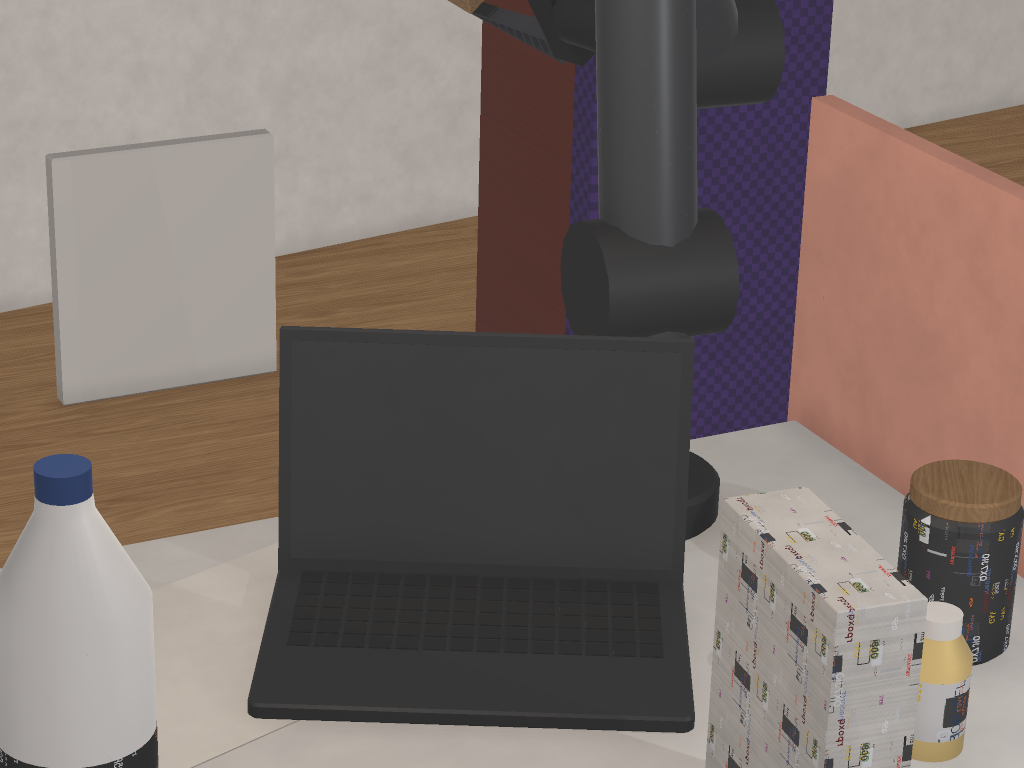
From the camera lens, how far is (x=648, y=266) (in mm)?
1832

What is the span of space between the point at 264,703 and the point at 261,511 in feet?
7.553

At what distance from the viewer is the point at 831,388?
207.6 centimetres

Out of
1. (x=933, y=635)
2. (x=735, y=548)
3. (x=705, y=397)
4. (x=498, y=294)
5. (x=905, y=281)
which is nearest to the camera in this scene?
(x=735, y=548)

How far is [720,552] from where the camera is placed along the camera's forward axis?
4.936 feet

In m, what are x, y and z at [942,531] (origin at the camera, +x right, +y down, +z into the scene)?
(0.297, 0.102, 1.702)

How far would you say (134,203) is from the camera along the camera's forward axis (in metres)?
4.217

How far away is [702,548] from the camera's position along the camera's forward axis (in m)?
1.904

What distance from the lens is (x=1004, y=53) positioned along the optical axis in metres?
6.077

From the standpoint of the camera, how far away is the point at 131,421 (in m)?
4.248

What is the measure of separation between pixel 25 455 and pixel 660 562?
246.6 centimetres

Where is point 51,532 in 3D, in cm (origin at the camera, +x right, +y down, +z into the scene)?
(-23.9, 7.7, 127.7)

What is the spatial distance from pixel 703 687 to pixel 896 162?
480 mm

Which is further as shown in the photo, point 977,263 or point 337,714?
point 977,263

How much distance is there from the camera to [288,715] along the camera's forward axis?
5.407 ft

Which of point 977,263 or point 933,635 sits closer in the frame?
point 933,635

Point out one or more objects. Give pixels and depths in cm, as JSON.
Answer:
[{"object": "laptop", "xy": [480, 531], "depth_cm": 181.7}]

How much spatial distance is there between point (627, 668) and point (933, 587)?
0.728 feet
